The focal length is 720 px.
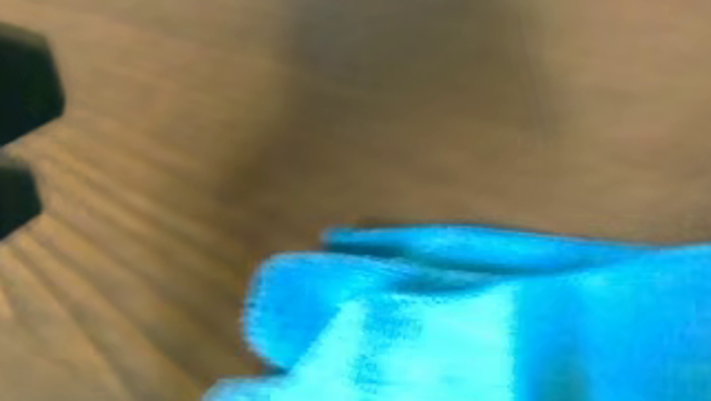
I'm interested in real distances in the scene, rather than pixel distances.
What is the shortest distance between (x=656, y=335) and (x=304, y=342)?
0.308 ft

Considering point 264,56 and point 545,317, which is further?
point 264,56

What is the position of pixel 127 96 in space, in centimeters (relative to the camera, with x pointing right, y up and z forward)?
(-10.1, 4.6, 32.6)

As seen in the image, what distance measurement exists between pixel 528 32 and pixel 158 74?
0.534 ft

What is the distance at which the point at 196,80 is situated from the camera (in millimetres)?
310

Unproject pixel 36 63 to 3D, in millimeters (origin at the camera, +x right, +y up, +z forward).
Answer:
(-60, 26, 138)

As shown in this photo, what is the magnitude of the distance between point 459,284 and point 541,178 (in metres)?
0.05

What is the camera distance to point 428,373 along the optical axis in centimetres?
17.1

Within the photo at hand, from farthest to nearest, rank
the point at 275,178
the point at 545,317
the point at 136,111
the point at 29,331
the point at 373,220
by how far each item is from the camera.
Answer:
the point at 136,111 > the point at 29,331 > the point at 275,178 > the point at 373,220 > the point at 545,317

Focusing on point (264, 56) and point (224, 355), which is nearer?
point (224, 355)

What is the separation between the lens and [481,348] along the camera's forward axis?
0.17 metres

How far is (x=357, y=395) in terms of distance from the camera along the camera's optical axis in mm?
177

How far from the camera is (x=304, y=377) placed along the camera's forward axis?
18.8 cm

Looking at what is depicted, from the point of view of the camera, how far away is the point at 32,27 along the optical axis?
38.0cm

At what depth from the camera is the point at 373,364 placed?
0.18 m

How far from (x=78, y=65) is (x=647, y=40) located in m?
0.26

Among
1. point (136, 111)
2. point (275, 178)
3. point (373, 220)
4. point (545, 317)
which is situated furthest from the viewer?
point (136, 111)

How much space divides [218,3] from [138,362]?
0.16 m

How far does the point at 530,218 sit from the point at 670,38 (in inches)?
2.80

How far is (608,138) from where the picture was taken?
221mm

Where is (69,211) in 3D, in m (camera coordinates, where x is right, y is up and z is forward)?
(-0.123, -0.005, 0.312)

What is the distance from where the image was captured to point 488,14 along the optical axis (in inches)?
10.20

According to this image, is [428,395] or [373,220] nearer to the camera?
[428,395]
